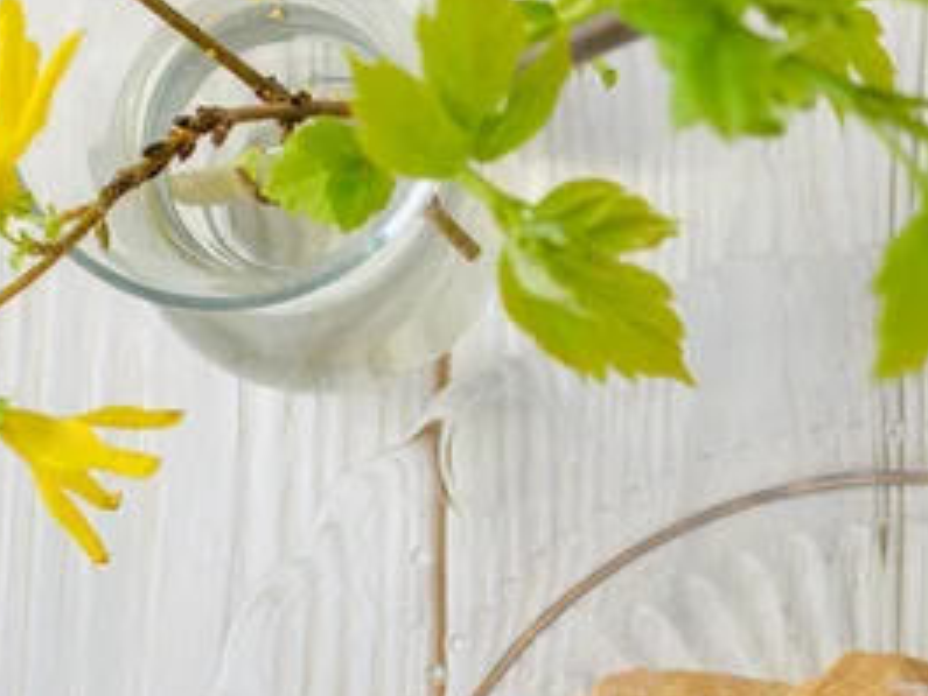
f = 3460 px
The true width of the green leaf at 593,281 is 25 millimetres.
